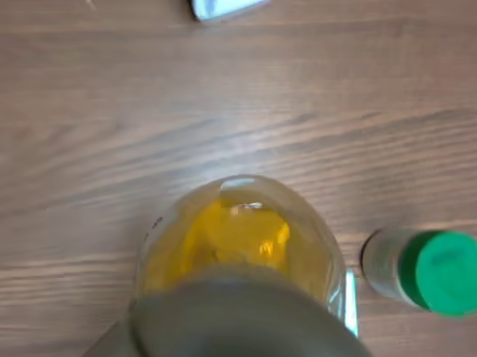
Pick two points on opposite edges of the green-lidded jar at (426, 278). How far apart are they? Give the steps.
Physical size ≈ 6.2 cm
Edges: (425, 310), (428, 230)
Size in pixels = √((428 − 425)² + (310 − 230)²) = 80 px
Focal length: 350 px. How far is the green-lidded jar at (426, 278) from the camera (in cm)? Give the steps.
Distance = focal length × physical size ÷ size in pixels = 350 × 6.2 ÷ 80 = 27.1 cm
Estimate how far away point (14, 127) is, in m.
0.317
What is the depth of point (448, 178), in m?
0.370
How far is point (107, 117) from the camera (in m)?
0.328
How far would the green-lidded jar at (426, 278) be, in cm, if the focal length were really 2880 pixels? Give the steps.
Distance = focal length × physical size ÷ size in pixels = 2880 × 6.2 ÷ 80 = 223.2 cm
